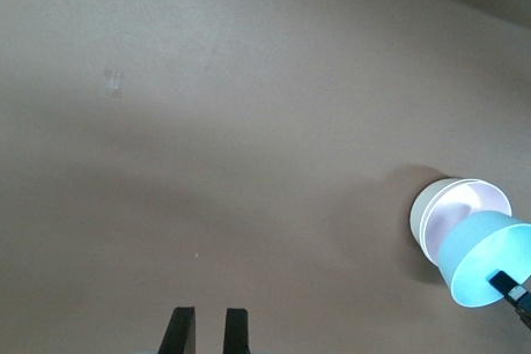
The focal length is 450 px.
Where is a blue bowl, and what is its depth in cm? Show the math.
Pixel: (487, 243)
Edge pixels: (448, 284), (529, 223)
Apparent span = √((529 − 448)² + (284 − 223)²) = 101 px
Physical span ≈ 10.7 cm
Distance from the camera = focal length × physical span / apparent span = 450 × 10.7 / 101 = 47.7 cm
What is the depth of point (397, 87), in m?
0.540
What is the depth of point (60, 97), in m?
0.477
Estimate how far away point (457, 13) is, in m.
0.532
